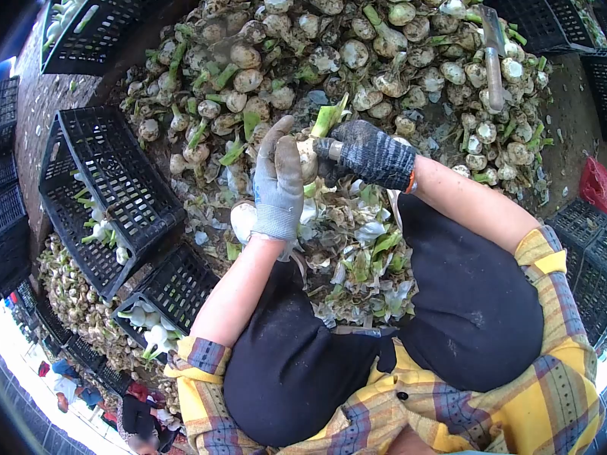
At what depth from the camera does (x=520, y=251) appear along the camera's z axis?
17.3 centimetres

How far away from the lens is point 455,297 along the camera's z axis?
175 millimetres

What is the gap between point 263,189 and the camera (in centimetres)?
26.6

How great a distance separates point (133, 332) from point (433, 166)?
86.8 cm

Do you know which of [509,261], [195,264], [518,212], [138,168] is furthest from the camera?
[195,264]

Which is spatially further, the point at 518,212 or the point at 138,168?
the point at 138,168

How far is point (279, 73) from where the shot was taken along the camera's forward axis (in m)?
0.389

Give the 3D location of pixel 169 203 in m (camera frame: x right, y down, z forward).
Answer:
(-0.352, -0.061, 0.537)

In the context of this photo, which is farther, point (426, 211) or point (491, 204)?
point (426, 211)

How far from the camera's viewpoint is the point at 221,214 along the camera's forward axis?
55.9 centimetres

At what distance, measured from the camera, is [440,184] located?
0.221 m

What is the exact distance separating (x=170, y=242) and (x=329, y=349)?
1.874 feet

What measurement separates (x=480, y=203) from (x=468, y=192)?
20 millimetres

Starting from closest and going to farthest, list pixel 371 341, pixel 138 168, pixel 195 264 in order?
1. pixel 371 341
2. pixel 138 168
3. pixel 195 264

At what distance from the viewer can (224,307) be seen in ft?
0.809

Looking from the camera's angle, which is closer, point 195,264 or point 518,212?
point 518,212

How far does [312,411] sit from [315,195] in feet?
1.181

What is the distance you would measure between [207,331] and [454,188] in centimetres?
31.9

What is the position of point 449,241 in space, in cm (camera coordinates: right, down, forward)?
(17.1, 1.7, 23.6)

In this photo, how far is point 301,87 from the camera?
16.81 inches

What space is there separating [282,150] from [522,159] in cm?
53.3

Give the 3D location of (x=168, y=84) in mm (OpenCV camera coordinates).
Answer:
(-308, -317, 385)

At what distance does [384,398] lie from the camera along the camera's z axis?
0.180 m
